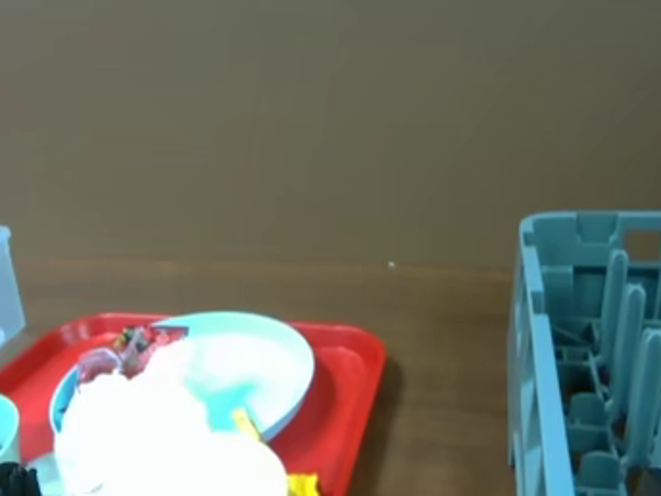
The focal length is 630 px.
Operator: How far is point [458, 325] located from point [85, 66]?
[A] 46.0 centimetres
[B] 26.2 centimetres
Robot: A
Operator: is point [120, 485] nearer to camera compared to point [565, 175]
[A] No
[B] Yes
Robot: B
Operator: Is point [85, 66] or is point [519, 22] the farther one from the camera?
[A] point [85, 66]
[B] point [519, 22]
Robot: A
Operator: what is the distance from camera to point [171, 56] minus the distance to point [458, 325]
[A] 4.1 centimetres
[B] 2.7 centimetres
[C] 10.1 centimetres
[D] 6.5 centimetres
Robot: C
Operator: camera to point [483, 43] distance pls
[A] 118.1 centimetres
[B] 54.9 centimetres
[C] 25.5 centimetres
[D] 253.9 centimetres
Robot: B
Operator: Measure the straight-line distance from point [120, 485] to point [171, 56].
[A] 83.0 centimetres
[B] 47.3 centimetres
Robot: B
